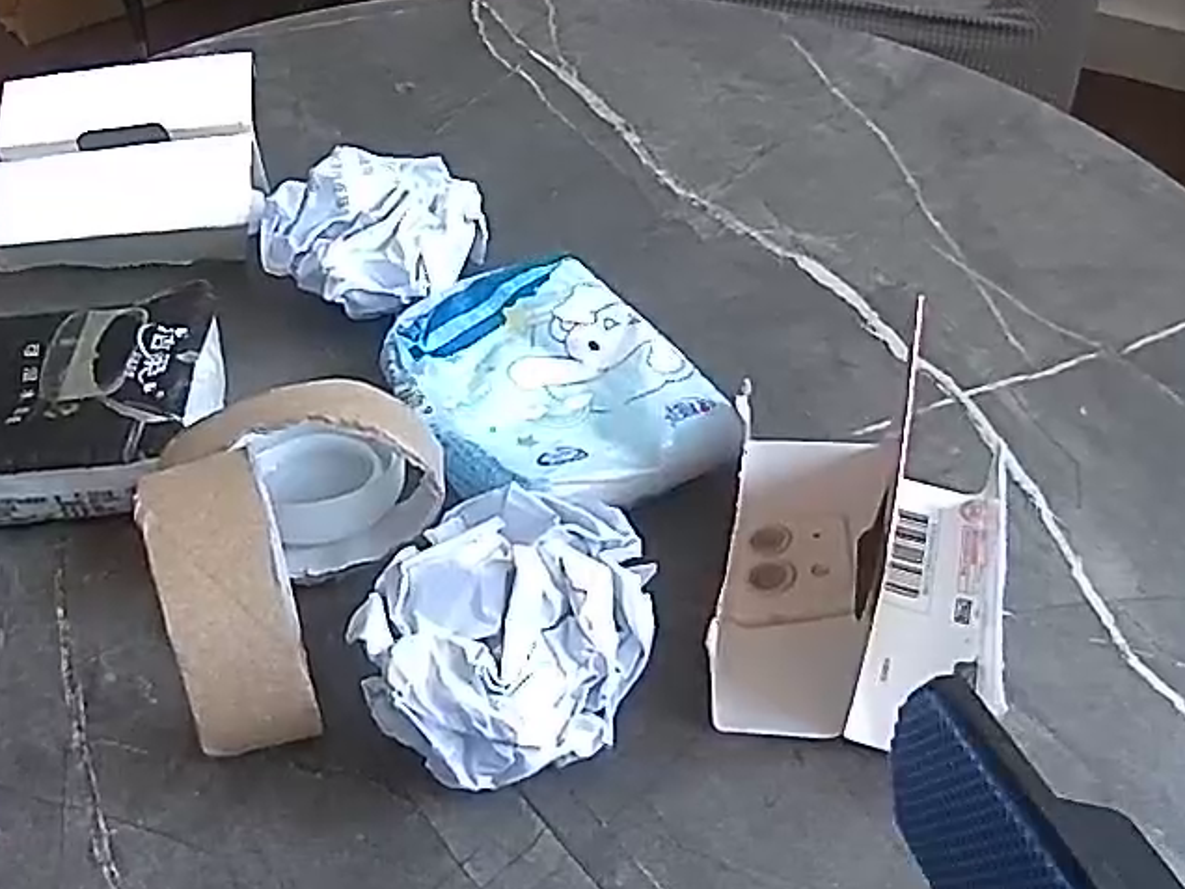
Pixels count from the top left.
### Which way does the crumpled paper ball have to go in the picture to reach the white folded box at (x=125, y=185)? Up or down?
Up

### Imagine someone sliding the blue-and-white tissue pack over to the black packet. Right or left, in the image?
Left

### Left or right: which way does the brown tape roll travel to reach the crumpled paper ball in this shot?
Right

### Measured against the blue-and-white tissue pack, does the torn white card box at (x=843, y=601) sit left or right in the frame?
Right

